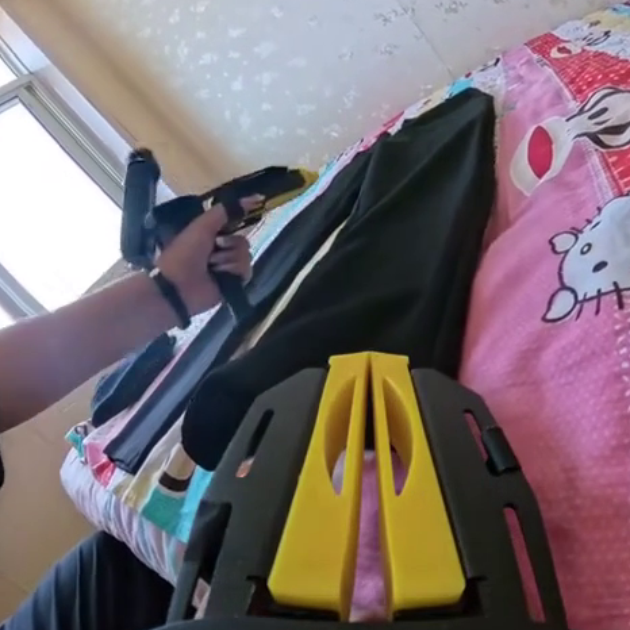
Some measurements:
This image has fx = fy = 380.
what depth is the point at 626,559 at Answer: ~0.070 m
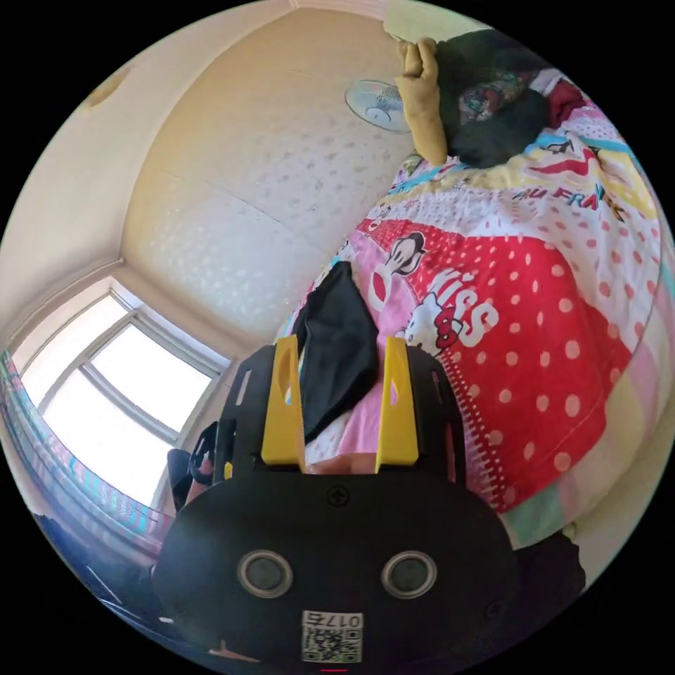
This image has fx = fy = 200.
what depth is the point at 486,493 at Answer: ~0.075 m
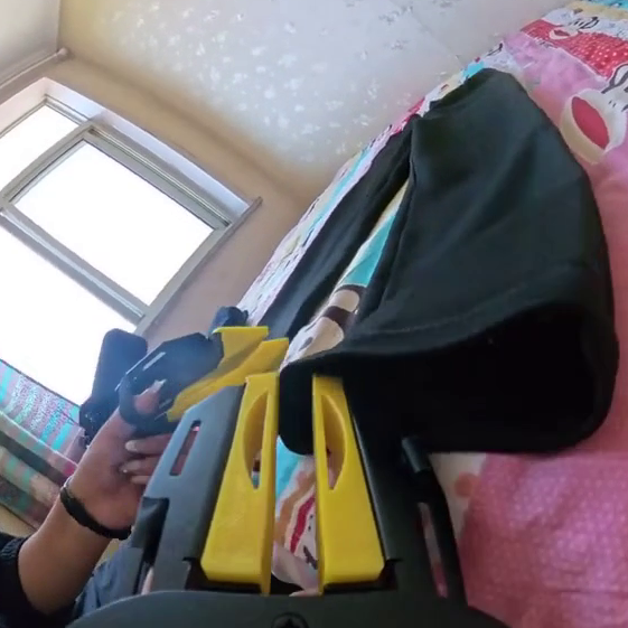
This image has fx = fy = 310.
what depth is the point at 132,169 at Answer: ~1.898 m
